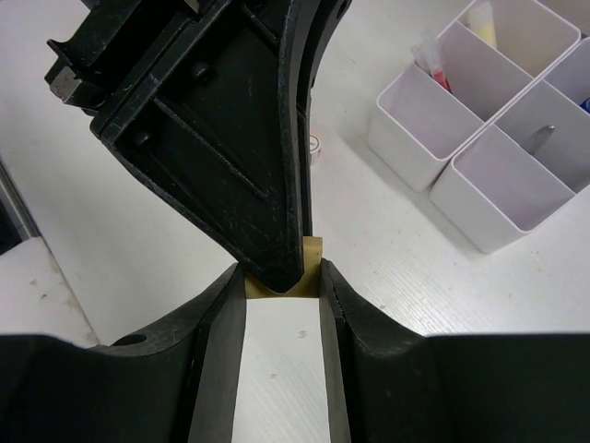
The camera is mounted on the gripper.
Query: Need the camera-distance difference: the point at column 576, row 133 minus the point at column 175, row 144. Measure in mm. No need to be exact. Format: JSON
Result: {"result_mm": 194}
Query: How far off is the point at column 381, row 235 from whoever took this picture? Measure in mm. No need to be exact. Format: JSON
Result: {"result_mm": 386}
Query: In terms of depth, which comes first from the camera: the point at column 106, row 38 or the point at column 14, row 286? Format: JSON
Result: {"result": "point at column 106, row 38"}
